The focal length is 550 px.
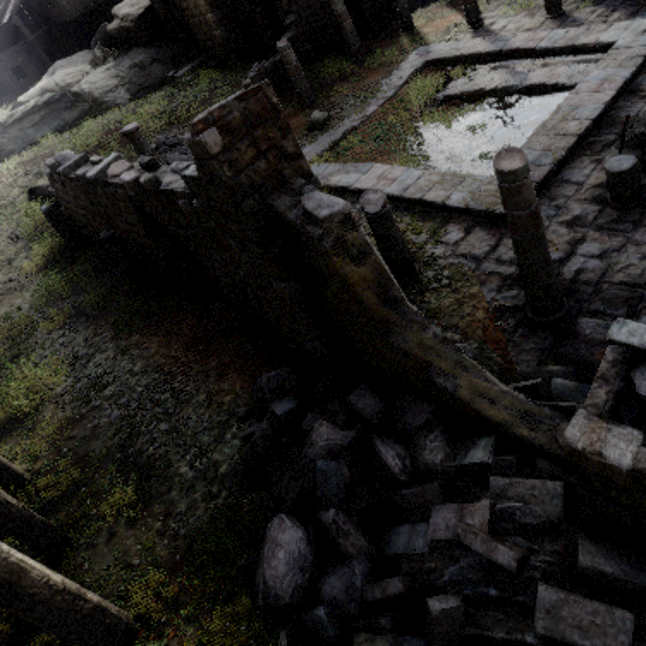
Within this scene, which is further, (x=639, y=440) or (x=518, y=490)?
(x=518, y=490)

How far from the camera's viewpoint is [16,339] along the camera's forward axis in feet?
54.4

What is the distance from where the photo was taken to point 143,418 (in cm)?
1196

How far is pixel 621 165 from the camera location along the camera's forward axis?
10570mm

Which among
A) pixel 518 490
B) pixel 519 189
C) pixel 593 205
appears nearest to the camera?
pixel 518 490

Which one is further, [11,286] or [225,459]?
[11,286]

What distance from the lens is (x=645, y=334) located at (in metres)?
5.53

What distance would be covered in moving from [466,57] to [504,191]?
1409cm

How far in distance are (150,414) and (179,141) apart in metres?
14.1

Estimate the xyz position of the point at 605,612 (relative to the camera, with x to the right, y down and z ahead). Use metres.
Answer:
(2.88, 2.91, 5.83)

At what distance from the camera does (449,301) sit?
1131cm

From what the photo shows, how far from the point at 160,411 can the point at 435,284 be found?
6423 millimetres

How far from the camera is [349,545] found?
7641 mm

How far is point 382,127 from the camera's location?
18959 millimetres

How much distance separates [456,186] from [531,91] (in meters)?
5.98

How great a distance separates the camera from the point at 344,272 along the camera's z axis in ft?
24.4

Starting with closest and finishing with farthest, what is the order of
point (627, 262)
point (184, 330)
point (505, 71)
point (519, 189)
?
point (519, 189) → point (627, 262) → point (184, 330) → point (505, 71)

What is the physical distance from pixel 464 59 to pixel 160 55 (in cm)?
1858

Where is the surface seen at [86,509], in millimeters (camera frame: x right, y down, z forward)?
(-4304, 3348, 10458)

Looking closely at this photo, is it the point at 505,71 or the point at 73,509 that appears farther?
the point at 505,71

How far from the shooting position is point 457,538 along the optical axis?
269 inches

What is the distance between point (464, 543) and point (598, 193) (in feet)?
28.2

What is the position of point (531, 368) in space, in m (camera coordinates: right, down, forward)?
(3.38, 0.70, 8.93)
